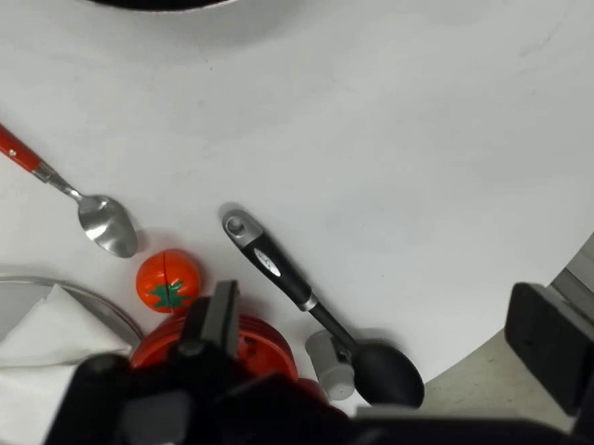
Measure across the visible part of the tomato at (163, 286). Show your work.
Actual size ≈ 5.8 cm
Edge pixels: (146, 304), (191, 259)
Apparent size = √((191 − 146)² + (304 − 259)²) = 64 px
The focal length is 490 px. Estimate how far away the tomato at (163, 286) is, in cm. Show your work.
Depth = focal length × actual size ÷ apparent size = 490 × 5.8 ÷ 64 = 44.4 cm
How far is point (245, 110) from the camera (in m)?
0.403
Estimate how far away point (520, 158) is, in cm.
46.8
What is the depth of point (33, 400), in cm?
45.0
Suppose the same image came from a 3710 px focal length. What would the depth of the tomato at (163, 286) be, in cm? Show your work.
Depth = focal length × actual size ÷ apparent size = 3710 × 5.8 ÷ 64 = 336.2 cm
